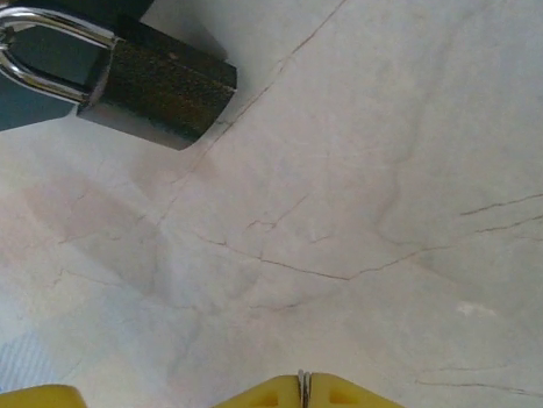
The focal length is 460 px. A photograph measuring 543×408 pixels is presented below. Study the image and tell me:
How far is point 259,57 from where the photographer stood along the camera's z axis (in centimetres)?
10.9

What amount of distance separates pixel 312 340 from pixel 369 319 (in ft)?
0.081

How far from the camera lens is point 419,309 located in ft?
0.341

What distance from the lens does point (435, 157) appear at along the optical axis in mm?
89

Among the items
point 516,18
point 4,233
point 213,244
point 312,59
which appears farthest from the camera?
point 4,233

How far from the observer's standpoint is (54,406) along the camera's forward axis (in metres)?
0.085

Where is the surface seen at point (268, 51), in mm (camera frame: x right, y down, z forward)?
(-1, -35, 107)

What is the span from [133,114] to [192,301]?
82 millimetres

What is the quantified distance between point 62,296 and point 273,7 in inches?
8.75

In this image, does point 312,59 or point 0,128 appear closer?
point 312,59

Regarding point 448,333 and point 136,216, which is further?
point 136,216

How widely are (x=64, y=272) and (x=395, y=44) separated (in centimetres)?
21.7

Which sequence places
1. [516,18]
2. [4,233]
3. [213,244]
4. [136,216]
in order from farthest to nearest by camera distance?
[4,233] → [136,216] → [213,244] → [516,18]

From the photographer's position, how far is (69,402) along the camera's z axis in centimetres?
8.6

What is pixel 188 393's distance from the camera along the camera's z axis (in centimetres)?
20.2

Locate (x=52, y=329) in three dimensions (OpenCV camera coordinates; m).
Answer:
(-0.142, 0.082, 0.300)

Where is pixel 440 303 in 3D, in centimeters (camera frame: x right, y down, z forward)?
(3.8, 2.2, 10.0)

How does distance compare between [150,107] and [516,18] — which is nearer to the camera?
[516,18]

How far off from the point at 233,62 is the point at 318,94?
26mm

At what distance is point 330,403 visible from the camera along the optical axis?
75mm

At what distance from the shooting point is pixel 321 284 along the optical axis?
0.122m

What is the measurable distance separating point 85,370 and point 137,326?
108 mm

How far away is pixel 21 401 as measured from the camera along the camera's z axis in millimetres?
85
